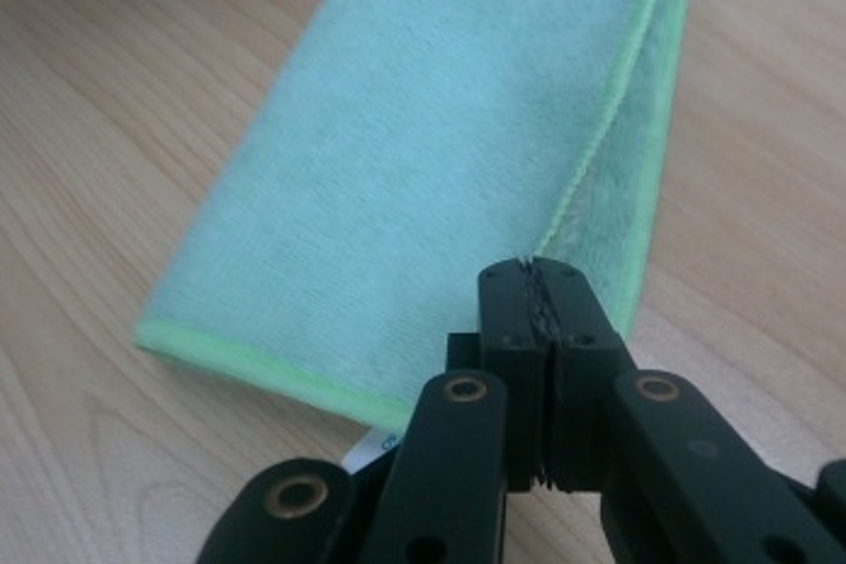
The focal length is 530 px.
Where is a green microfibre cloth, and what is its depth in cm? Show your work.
Pixel: (450, 149)
Edge pixels: (232, 158), (650, 223)
Size in pixels = √((650 − 232)² + (223 − 158)²) = 423 px
True size ≈ 13.3 cm
Depth = focal length × true size ÷ size in pixels = 530 × 13.3 ÷ 423 = 16.7 cm
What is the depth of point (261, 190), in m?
0.164
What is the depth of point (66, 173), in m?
0.179
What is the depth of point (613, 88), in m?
0.169
